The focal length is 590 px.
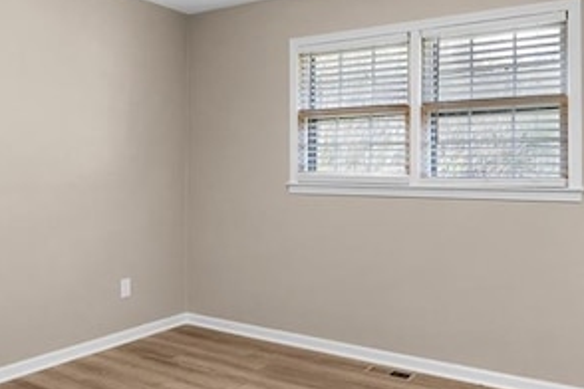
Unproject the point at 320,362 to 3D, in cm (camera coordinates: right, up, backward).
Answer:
(17, -104, -381)

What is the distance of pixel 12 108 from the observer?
335 centimetres

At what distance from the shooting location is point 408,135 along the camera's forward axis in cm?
374

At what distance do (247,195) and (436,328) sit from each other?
1590mm

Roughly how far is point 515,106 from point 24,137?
2.85m

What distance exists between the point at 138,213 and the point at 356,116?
5.57ft

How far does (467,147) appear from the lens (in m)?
3.56

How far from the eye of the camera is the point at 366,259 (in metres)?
3.85

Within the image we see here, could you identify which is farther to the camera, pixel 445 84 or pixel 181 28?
pixel 181 28

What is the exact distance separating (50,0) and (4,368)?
2.20m

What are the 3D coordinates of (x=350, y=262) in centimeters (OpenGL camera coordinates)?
(37, -43, -391)

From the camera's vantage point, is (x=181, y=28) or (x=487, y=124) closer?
(x=487, y=124)

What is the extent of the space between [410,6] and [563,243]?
1629 millimetres

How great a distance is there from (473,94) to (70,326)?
2.88 meters

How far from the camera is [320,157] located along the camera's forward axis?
162 inches

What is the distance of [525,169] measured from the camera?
11.1 feet

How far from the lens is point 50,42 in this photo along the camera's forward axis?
139 inches

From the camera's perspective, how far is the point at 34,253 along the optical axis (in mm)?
3534

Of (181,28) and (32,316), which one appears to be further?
(181,28)

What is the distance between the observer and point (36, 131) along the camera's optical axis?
350 centimetres

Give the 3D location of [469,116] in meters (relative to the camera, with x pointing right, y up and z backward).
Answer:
(1.05, 0.48, -3.54)
